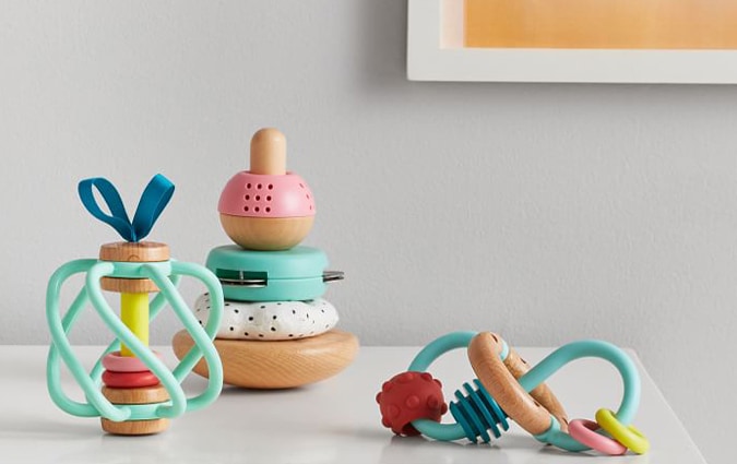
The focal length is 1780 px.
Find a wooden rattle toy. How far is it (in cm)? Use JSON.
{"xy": [509, 397], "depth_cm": 98.4}
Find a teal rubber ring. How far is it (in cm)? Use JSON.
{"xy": [578, 354], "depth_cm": 102.2}
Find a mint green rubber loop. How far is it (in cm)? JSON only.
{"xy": [131, 345], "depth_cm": 98.1}
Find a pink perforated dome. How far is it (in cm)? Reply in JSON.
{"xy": [266, 195], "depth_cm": 112.0}
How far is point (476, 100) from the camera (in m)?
1.312
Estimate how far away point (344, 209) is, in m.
1.320
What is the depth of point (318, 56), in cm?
131.0
